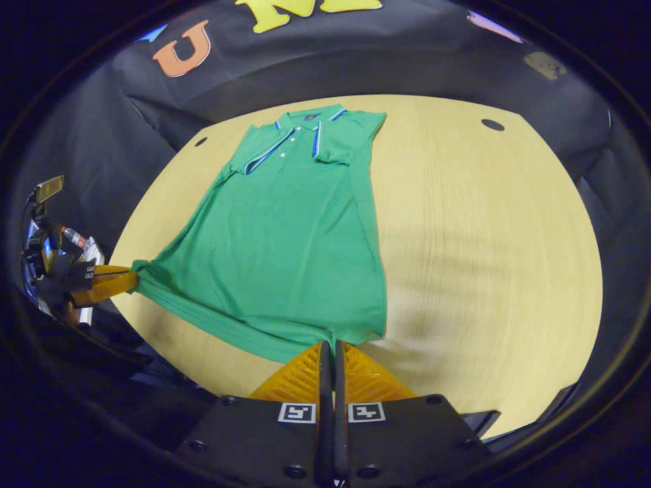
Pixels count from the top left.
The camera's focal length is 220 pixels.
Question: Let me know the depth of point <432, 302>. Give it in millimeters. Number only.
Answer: 184

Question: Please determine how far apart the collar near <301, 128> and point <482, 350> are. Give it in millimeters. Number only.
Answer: 516

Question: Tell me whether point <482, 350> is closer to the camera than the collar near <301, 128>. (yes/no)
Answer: yes

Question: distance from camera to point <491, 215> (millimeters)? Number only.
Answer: 204

